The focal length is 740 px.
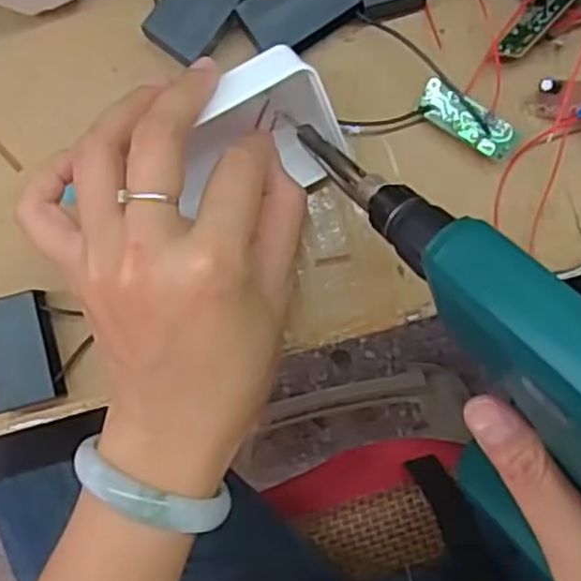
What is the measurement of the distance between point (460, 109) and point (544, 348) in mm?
138

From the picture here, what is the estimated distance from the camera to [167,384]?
26.3 centimetres

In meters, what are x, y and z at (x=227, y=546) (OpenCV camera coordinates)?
(-0.042, 0.166, 0.493)

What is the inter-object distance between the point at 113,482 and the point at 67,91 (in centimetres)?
17.5

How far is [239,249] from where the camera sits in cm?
24.4

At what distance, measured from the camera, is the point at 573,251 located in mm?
317

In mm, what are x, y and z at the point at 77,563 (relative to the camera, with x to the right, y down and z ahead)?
(-81, 103, 285)

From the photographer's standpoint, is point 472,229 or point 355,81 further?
point 355,81

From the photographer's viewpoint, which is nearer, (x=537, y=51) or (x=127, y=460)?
(x=127, y=460)

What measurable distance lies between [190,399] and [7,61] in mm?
190

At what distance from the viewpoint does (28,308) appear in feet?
1.020

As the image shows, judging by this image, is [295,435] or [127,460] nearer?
[127,460]

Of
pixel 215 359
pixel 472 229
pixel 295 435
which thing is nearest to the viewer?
pixel 472 229

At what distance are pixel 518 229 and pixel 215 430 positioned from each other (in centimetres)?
15.3

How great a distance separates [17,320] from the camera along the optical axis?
12.25 inches

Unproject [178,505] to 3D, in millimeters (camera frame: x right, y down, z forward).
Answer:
(-41, 79, 277)

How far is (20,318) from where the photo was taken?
1.021 feet

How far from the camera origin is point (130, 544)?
0.937ft

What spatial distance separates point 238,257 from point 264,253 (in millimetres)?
41

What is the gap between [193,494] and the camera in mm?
281

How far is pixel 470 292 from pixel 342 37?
0.158m

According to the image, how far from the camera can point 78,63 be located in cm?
32.9

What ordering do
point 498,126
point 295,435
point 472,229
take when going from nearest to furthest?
point 472,229, point 498,126, point 295,435
